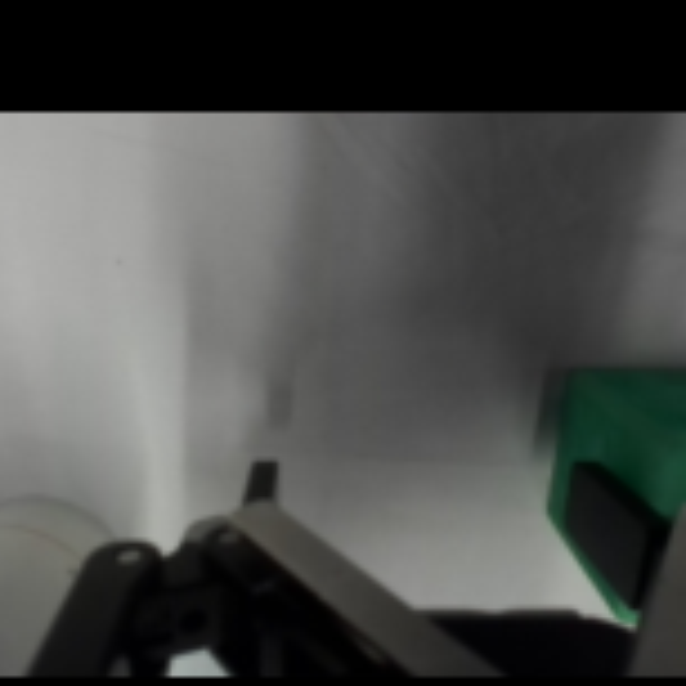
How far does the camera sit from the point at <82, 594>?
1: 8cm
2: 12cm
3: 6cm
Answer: 1
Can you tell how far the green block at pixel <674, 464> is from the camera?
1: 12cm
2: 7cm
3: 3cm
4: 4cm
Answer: 1
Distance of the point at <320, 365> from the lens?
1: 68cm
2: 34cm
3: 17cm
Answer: 3
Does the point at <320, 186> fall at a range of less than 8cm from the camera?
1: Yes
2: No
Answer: 2
